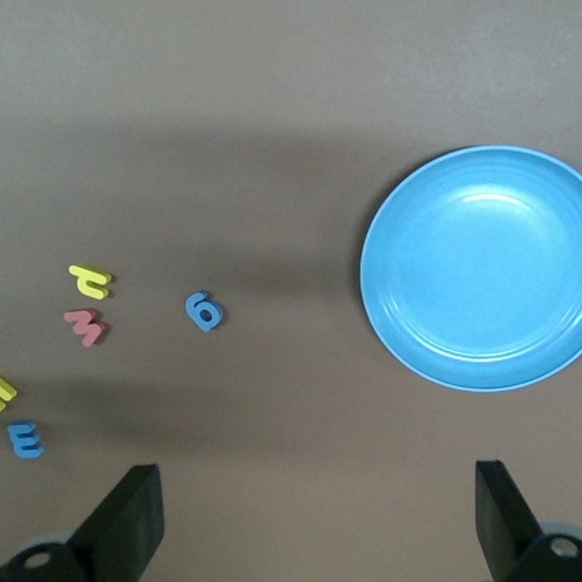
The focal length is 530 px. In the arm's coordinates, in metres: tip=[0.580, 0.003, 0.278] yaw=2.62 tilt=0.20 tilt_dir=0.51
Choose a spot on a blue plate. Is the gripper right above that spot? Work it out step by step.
Blue plate: at (491, 256)
Spot straight below the gripper: (371, 257)
Gap right in the picture ≈ 0.094 m
Gap up in the picture ≈ -0.003 m
Picture right, in the arm's axes = (cos(yaw), sin(yaw)) = (cos(2.62), sin(2.62)) = (-0.867, 0.498)
Picture up, in the arm's axes = (-sin(yaw), cos(yaw)) = (-0.498, -0.867)
Move = gap right * picture right + gap up * picture up = 0.094 * (-0.867, 0.498) + (-0.003) * (-0.498, -0.867) = (-0.080, 0.049) m
New position = tip + move = (0.580, 0.003) + (-0.080, 0.049) = (0.500, 0.052) m
Distance to move = sqrt((-0.080)^2 + 0.049^2) = 0.094 m
Lined up (within 0.02 m)? 0.094 >= 0.02, so no
